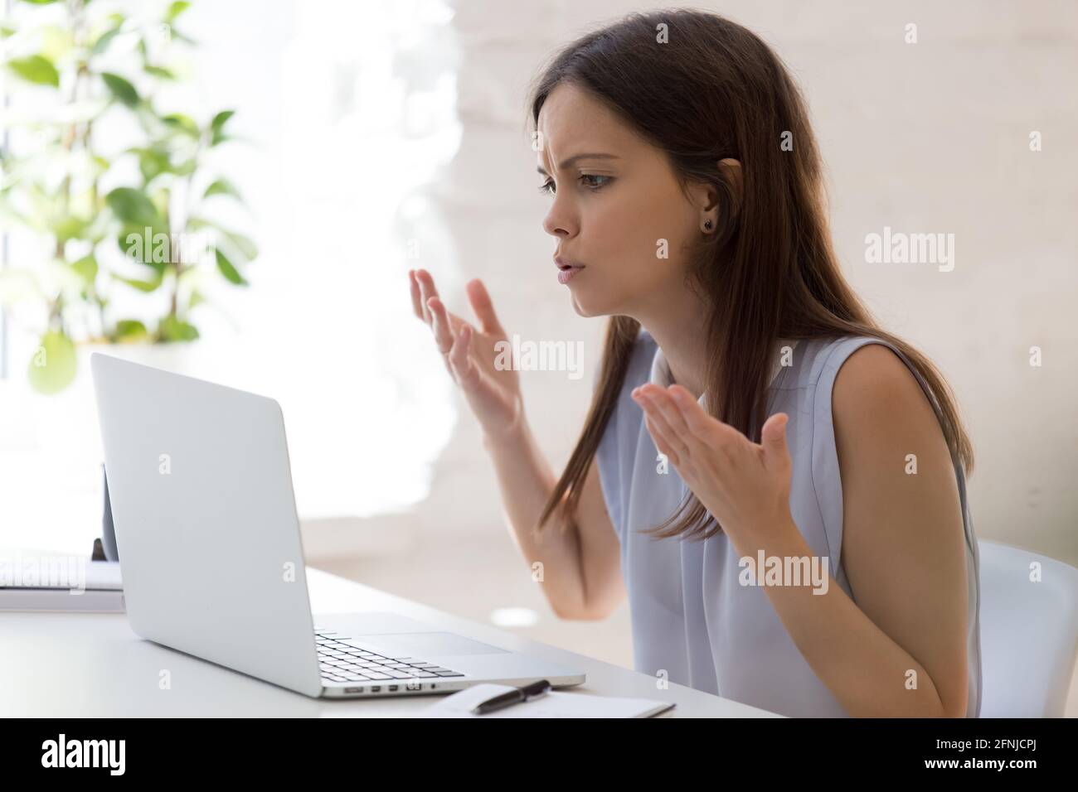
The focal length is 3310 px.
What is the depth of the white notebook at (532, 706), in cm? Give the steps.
Edges: (428, 706), (675, 706)
True span across the view ≈ 19.6 cm
Span in pixels = 675 - 428 = 247 px
Distance from the camera = focal length × true span / span in pixels = 3310 × 19.6 / 247 = 262.7 cm
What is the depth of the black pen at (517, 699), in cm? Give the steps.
Edges: (473, 711), (551, 685)
True span across the view ≈ 6.6 cm
Span in pixels = √((551 - 473)² + (711 - 685)²) = 82 px
Distance from the camera = focal length × true span / span in pixels = 3310 × 6.6 / 82 = 266.4 cm
